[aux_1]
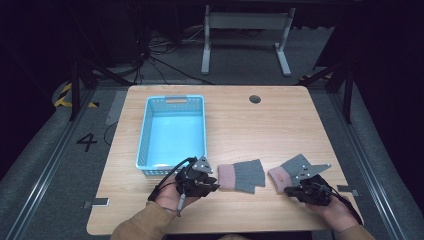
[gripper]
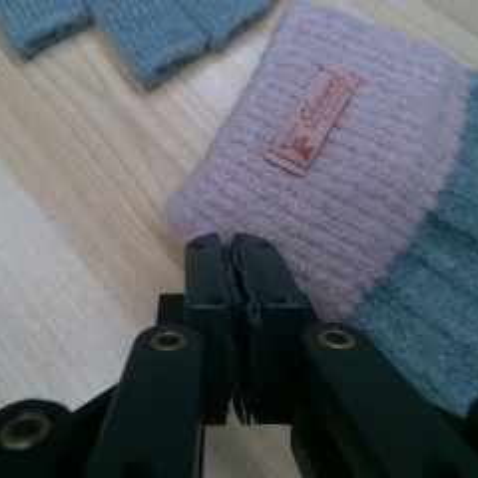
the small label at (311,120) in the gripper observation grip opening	0.5 inches.
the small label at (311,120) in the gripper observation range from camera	5.0 inches.
